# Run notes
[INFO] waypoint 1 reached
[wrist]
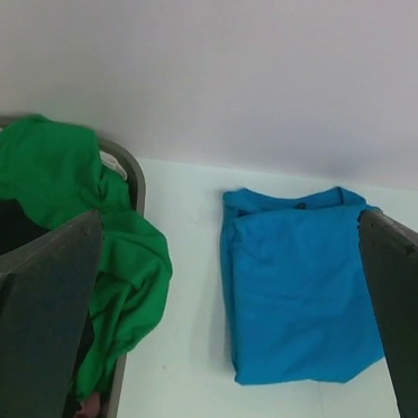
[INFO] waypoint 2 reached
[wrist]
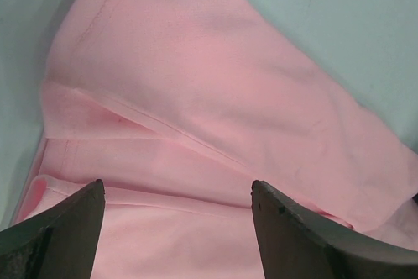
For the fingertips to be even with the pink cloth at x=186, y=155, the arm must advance 65 mm.
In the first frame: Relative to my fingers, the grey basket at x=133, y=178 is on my left.
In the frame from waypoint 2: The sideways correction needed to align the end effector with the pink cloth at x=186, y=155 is 6 mm right.
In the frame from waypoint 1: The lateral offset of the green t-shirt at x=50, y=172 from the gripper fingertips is 191 mm left.
